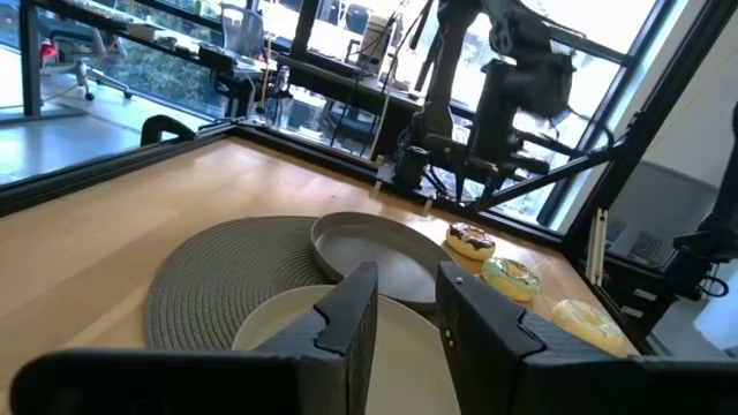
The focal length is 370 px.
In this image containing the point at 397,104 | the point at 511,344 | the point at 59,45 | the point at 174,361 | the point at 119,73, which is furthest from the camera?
the point at 119,73

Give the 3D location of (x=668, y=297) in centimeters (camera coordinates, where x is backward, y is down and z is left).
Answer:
(-87.0, 20.4, -69.8)

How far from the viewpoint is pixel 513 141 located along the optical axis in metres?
0.516

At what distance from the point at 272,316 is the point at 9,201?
0.894 feet

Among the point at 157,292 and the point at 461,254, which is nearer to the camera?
the point at 157,292

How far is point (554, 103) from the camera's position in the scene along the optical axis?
454 mm

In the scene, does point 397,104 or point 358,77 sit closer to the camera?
point 397,104

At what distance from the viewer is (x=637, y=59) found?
323.6 centimetres

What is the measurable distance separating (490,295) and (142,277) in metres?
0.338

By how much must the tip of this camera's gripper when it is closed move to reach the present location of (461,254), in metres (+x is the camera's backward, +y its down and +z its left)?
(-0.491, 0.050, -0.134)

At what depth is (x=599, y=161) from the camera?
722 millimetres

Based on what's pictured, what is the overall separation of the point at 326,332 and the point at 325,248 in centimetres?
42.3

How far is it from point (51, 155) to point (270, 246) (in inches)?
89.79

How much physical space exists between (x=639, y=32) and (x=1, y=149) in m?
4.558

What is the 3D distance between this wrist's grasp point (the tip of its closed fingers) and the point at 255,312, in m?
0.220

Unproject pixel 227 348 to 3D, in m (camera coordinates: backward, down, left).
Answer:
(-0.284, 0.105, 0.110)

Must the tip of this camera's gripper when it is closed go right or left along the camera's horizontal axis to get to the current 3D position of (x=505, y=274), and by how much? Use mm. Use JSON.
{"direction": "right", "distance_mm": 179}

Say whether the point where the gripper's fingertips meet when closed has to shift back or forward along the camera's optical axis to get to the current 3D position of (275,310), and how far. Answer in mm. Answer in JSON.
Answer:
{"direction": "forward", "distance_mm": 202}

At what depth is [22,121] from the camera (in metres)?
2.222

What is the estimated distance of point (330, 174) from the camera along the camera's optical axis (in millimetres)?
766

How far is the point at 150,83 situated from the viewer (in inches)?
126.06

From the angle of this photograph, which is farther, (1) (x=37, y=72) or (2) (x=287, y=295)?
(1) (x=37, y=72)

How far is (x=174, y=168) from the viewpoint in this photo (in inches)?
21.42

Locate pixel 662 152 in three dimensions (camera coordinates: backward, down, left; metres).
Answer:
(-2.257, -0.359, -1.775)

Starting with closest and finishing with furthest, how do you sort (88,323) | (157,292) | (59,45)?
(88,323), (157,292), (59,45)

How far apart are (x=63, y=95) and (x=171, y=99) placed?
2.430ft

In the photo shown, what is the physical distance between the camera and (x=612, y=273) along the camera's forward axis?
85.6cm
